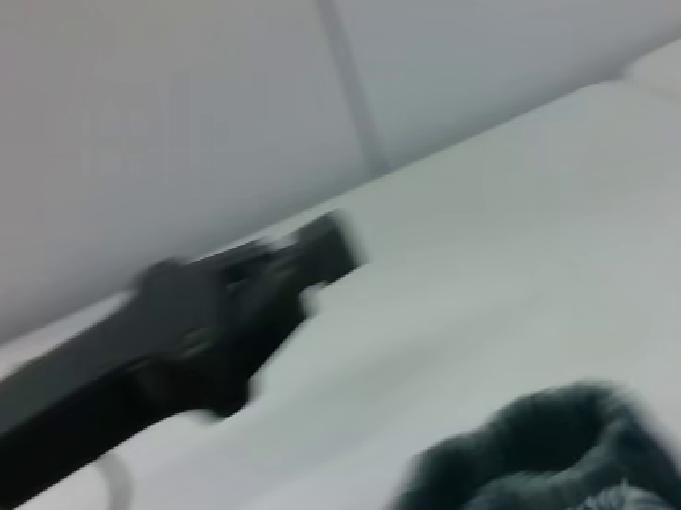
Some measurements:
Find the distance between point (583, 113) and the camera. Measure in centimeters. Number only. 72
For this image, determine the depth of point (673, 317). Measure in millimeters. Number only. 477
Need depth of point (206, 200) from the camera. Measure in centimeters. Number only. 74
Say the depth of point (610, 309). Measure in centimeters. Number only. 50
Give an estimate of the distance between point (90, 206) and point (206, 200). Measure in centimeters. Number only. 8
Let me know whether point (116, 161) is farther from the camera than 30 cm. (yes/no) Yes
